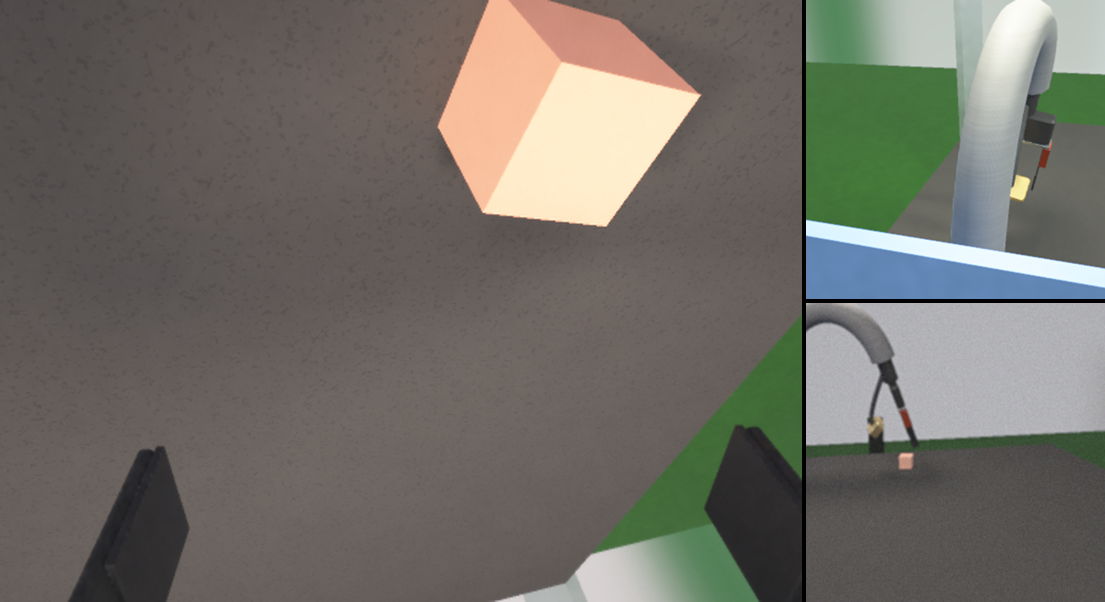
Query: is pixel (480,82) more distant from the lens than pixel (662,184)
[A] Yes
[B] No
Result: B
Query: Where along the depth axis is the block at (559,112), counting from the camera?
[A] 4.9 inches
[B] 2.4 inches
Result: A
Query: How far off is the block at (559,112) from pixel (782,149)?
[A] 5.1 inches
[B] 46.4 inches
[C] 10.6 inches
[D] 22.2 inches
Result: A
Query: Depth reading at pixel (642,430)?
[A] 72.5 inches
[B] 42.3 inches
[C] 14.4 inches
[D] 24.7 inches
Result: C
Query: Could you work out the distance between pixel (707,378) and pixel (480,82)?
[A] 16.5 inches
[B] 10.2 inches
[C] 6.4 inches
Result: B
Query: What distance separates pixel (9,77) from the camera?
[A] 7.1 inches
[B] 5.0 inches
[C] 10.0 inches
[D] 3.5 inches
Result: B
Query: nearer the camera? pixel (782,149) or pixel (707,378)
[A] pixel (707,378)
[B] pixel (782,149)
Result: B
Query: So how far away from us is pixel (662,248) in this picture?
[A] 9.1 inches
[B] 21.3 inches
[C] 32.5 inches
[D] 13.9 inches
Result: A
